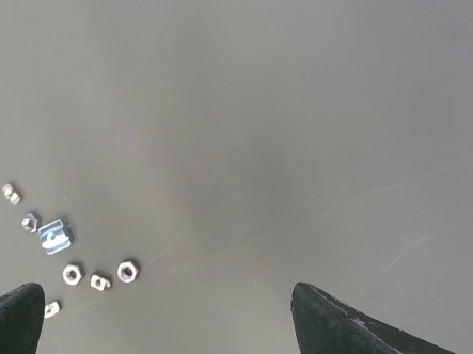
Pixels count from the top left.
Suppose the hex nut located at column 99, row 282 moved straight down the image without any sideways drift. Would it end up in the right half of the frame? no
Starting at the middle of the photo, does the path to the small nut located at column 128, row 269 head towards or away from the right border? away from
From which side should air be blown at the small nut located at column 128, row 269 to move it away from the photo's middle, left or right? right
